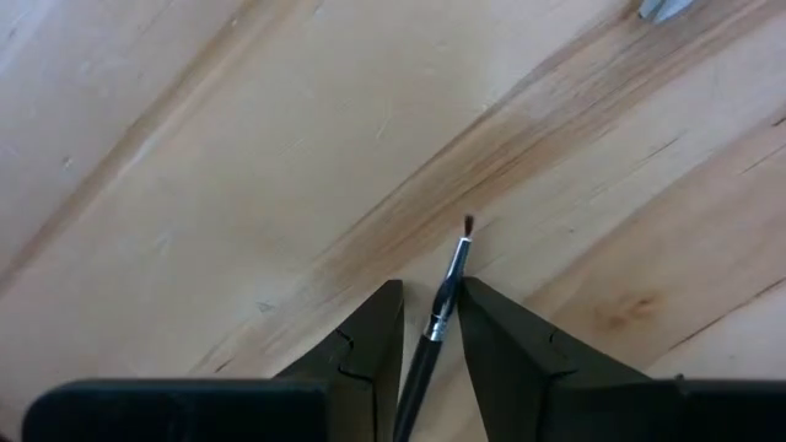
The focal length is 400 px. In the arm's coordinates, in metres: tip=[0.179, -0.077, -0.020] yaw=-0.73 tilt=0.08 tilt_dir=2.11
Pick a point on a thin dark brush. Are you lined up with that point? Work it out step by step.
Thin dark brush: pixel (441, 313)
Where the gripper would land: (433, 294)
Error right in the picture ≈ 0.002 m
Error up in the picture ≈ -0.002 m
Picture right, in the arm's axes = (cos(yaw), sin(yaw)) = (cos(-0.73), sin(-0.73)) = (0.745, -0.667)
Picture up, in the arm's axes = (-sin(yaw), cos(yaw)) = (0.667, 0.745)
Move = error right · picture right + error up · picture up = 0.002 · (0.745, -0.667) + (-0.002) · (0.667, 0.745) = (0.000, -0.003) m
New position = tip + move = (0.179, -0.077) + (0.000, -0.003) = (0.179, -0.080) m
Length of the move = √(0.000² + (-0.003)²) = 0.003 m
Lined up (within 0.02 m)? 0.003 < 0.02, so yes
